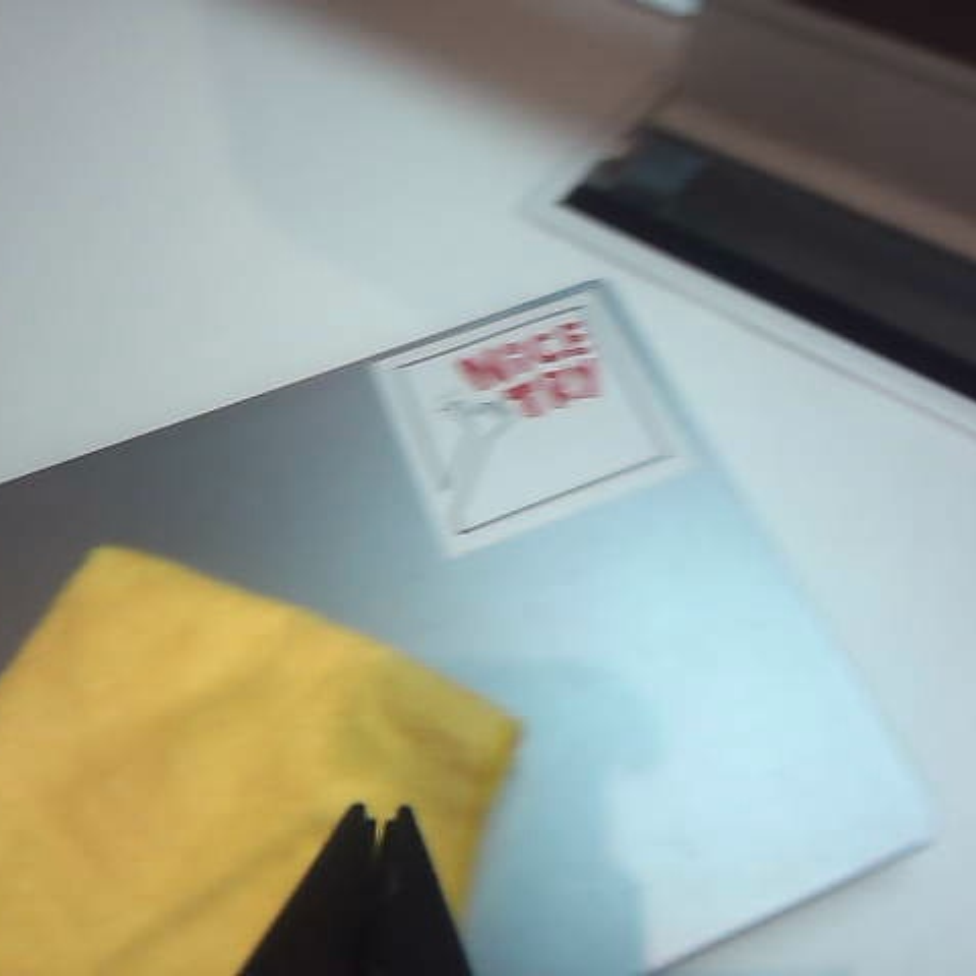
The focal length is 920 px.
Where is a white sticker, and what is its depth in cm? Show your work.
Position in the image: (527, 415)
Endpoints: (410, 460), (644, 372)
Apparent span = sqrt((644 - 410)^2 + (460 - 372)^2) = 250 px
Actual span: about 9.0 cm
Distance from the camera = focal length * actual span / apparent span = 920 * 9.0 / 250 = 33.1 cm
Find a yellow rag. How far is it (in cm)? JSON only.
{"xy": [125, 812], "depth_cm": 24.8}
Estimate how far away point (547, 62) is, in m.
0.459
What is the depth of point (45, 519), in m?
0.321
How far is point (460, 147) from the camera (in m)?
0.433
